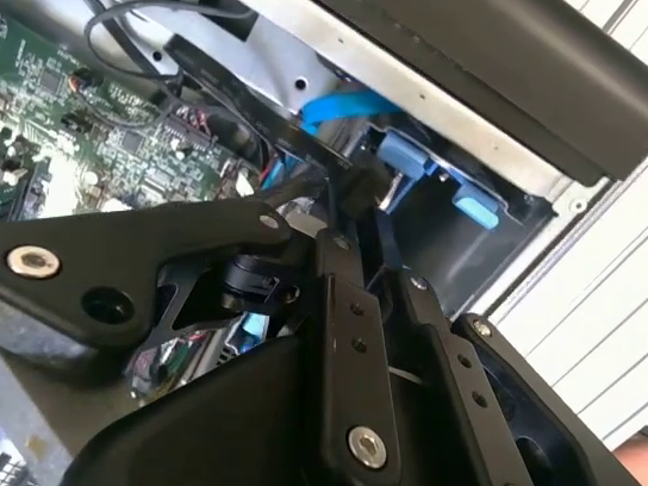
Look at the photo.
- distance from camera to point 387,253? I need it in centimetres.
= 14.0
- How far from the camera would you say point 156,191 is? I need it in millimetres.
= 324
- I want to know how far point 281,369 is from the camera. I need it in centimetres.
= 8.4
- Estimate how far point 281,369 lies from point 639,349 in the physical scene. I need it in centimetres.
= 38.2
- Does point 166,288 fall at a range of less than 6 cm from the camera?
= No.
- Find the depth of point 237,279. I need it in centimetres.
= 10.9
